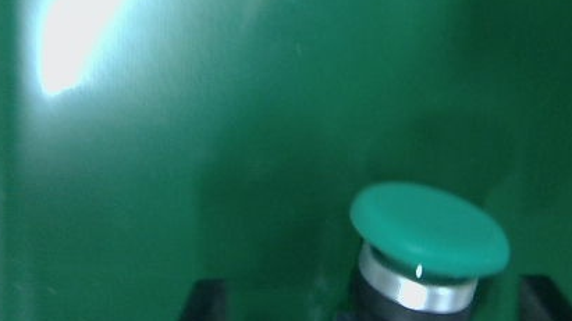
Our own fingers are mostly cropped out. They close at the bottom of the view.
camera to the green button distance pls
Answer in mm. No need to be exact. Tell me briefly.
=> 150 mm, roughly.
Looking at the image, does the green button sit to the right of the end effector?
=> Yes
